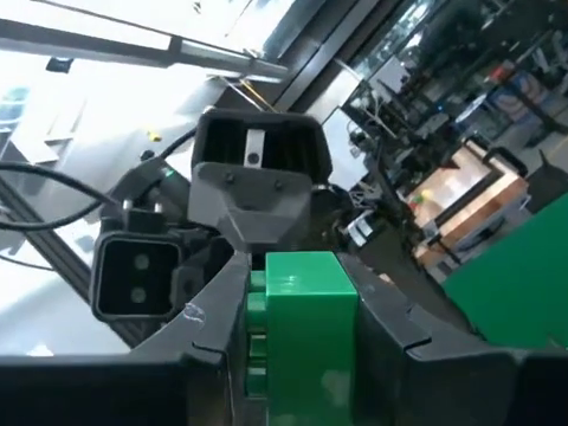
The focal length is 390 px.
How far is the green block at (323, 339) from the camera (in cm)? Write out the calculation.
Actual size ≈ 1.9 cm
Edge pixels: (266, 339), (354, 339)
Apparent size = 354 - 266 = 88 px
Depth = focal length * actual size / apparent size = 390 * 1.9 / 88 = 8.4 cm
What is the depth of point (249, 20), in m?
3.926
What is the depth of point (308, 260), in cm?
10.1
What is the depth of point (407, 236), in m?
0.519
